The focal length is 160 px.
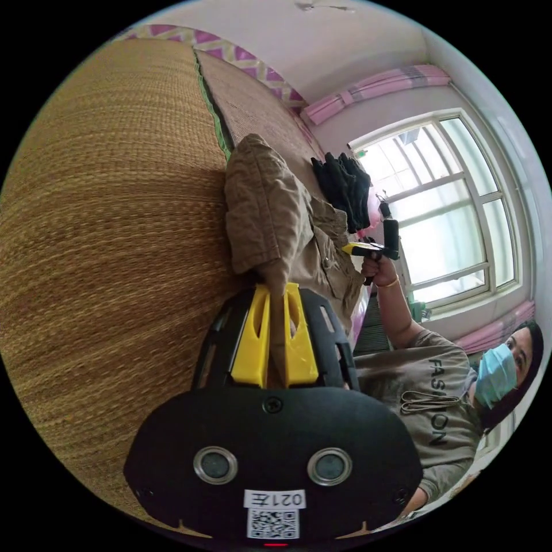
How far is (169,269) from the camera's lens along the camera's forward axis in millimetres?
180

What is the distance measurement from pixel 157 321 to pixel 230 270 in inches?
5.34

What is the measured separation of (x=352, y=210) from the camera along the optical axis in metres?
1.031

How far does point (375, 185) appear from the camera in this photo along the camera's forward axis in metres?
2.006

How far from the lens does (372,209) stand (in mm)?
1546

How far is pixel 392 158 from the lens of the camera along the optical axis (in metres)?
1.686

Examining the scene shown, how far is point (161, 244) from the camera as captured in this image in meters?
0.175

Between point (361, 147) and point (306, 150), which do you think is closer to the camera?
point (306, 150)

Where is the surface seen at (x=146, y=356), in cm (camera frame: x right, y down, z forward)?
(-14.5, 8.3, 13.3)

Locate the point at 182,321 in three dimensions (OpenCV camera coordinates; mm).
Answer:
(-118, 50, 178)

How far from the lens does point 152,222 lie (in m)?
0.166

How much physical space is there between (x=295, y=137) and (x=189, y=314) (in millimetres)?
1464

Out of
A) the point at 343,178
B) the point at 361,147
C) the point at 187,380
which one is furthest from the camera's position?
the point at 361,147

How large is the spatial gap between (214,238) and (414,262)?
2.859 m

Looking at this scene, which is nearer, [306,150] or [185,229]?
[185,229]

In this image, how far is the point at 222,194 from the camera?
0.891 feet

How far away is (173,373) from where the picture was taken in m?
0.150

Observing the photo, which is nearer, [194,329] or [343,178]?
[194,329]

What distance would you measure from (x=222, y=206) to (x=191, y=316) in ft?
0.647

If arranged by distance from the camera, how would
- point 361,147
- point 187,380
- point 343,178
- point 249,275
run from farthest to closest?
point 361,147, point 343,178, point 249,275, point 187,380

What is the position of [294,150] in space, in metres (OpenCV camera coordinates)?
(0.109, -0.826, 0.824)

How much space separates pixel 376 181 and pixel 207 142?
8.891 ft

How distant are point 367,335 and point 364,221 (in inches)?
68.36
